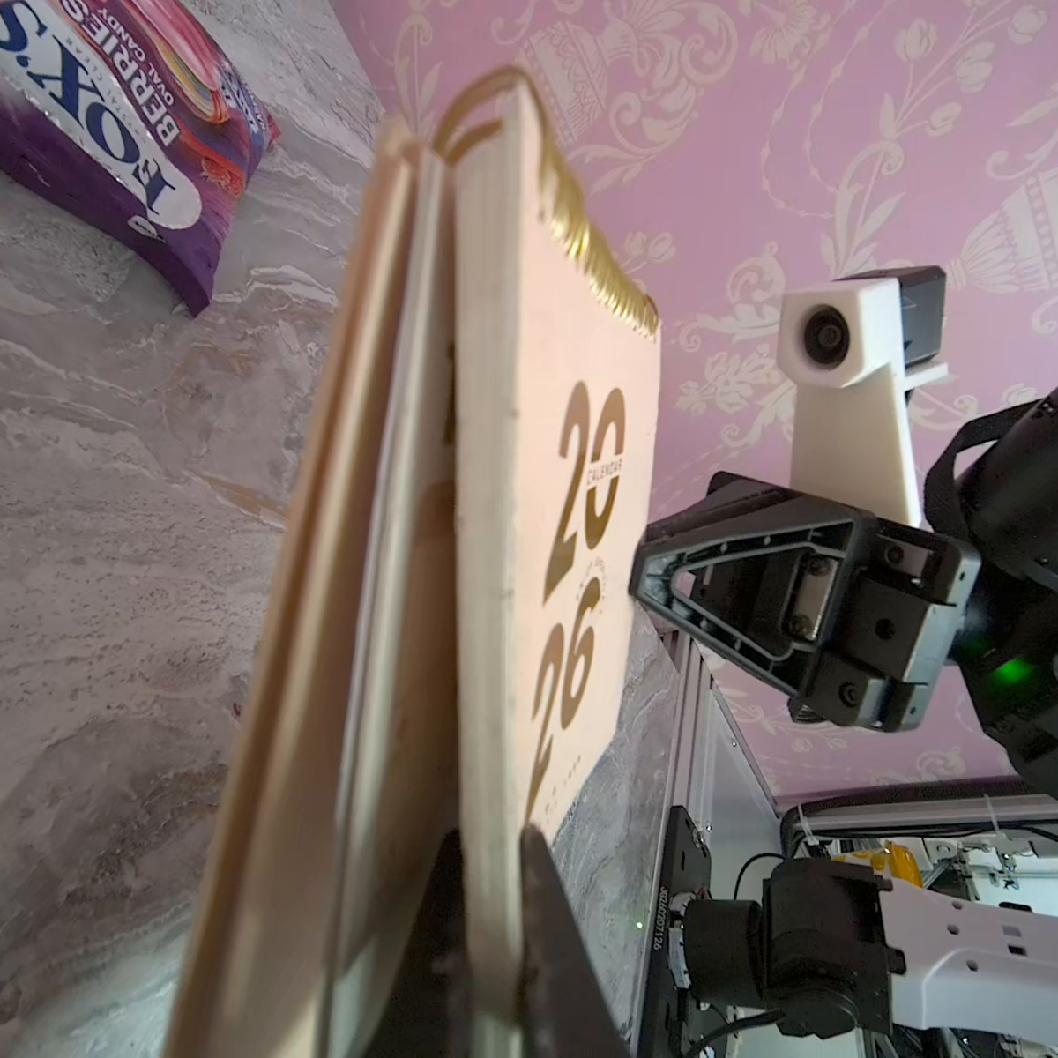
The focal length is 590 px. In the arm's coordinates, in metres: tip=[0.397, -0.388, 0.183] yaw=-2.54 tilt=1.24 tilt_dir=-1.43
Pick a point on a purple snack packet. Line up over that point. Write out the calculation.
Purple snack packet: at (69, 119)
Spot straight below the gripper: (66, 880)
Offset right in the picture ≈ -0.090 m
Offset up in the picture ≈ 0.226 m
Picture right, in the arm's axes = (cos(yaw), sin(yaw)) = (cos(-2.54), sin(-2.54)) = (-0.824, -0.566)
Picture up, in the arm's axes = (-sin(yaw), cos(yaw)) = (0.566, -0.824)
Move = offset right · picture right + offset up · picture up = -0.090 · (-0.824, -0.566) + 0.226 · (0.566, -0.824) = (0.202, -0.135) m
New position = tip + move = (0.397, -0.388) + (0.202, -0.135) = (0.599, -0.523) m
Distance to move = √(0.202² + (-0.135)²) = 0.243 m
Lined up before moving (within 0.02 m)? 0.243 ≥ 0.02, so no
